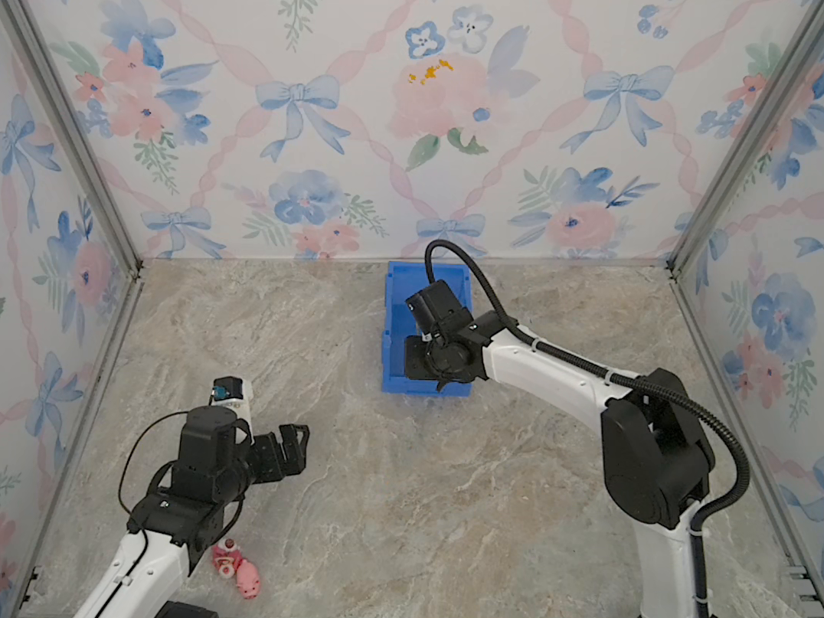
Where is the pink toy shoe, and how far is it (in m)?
(226, 557), 0.806 m
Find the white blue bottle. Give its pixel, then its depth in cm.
(230, 391), 74.3 cm
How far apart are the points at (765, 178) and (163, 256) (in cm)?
117.4
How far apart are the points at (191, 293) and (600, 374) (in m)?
0.851
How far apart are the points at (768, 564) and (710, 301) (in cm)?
53.5
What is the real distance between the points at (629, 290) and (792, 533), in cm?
50.3
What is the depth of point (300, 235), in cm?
121.0
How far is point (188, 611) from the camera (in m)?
0.683
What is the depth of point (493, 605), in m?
0.810
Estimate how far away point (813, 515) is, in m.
0.889
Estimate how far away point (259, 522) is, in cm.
88.1
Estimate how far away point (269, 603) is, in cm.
81.3
